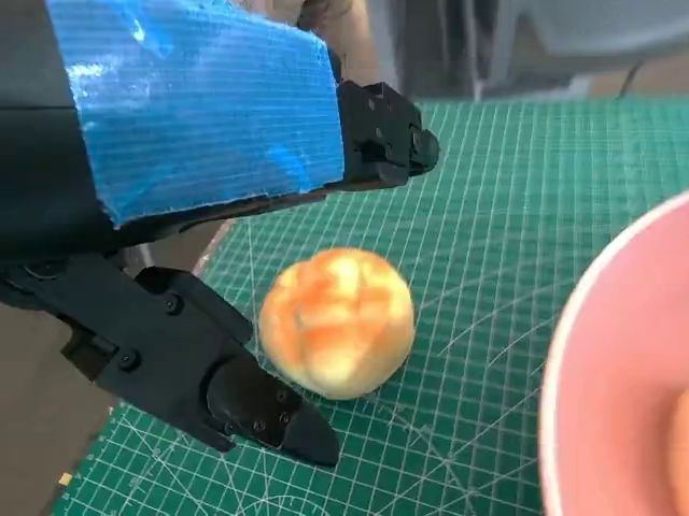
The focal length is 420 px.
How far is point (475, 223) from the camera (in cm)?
26.4
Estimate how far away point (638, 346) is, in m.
0.144
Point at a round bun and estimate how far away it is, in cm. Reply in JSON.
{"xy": [339, 320], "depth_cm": 18.9}
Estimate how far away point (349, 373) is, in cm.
18.3
